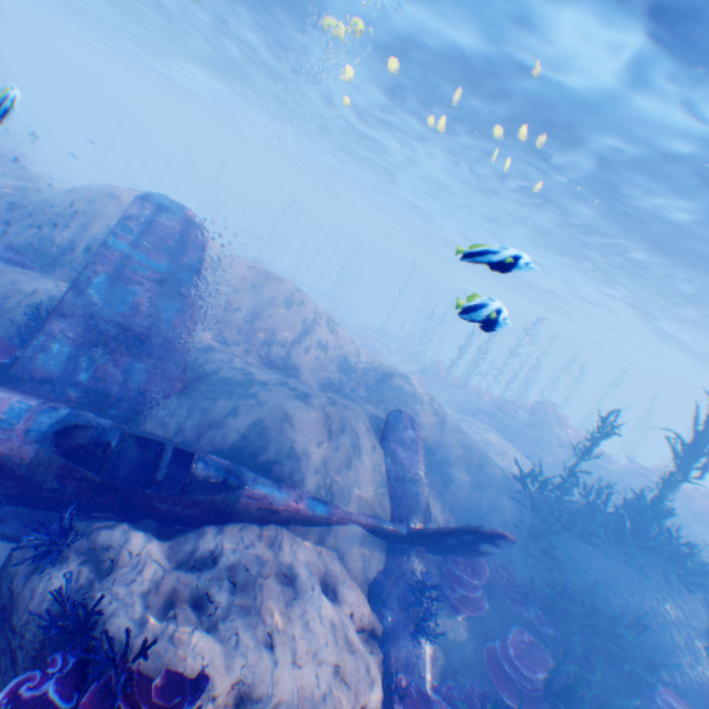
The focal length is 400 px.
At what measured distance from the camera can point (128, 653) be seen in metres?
3.60

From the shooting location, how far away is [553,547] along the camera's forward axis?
9.98m

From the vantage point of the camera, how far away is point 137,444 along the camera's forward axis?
607cm

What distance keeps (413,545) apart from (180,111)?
237 ft

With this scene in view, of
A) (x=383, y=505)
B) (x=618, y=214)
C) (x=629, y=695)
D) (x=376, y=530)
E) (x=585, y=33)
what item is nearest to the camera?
(x=376, y=530)

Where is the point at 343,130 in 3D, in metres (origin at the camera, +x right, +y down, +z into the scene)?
(-0.84, -15.80, 27.34)

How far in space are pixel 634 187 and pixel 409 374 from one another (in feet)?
39.4

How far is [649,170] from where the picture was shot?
46.6 feet

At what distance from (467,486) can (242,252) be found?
1489 inches

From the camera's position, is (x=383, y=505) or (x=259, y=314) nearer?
(x=383, y=505)

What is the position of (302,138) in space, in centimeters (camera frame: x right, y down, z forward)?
(-489, -1992, 3575)

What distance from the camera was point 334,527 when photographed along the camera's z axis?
668 cm

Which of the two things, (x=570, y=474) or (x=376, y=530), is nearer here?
(x=376, y=530)

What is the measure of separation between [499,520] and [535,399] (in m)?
14.8

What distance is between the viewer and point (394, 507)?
7706mm

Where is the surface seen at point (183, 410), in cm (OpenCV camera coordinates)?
(-315, 101, 724)

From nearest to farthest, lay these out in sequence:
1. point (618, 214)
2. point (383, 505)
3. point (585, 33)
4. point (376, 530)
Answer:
1. point (376, 530)
2. point (383, 505)
3. point (585, 33)
4. point (618, 214)

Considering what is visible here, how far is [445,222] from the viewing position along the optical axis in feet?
123

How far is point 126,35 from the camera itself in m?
33.4

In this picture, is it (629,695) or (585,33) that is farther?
(585,33)

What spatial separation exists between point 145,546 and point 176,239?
6.85 metres

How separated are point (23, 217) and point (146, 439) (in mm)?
9008

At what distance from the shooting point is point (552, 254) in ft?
97.4
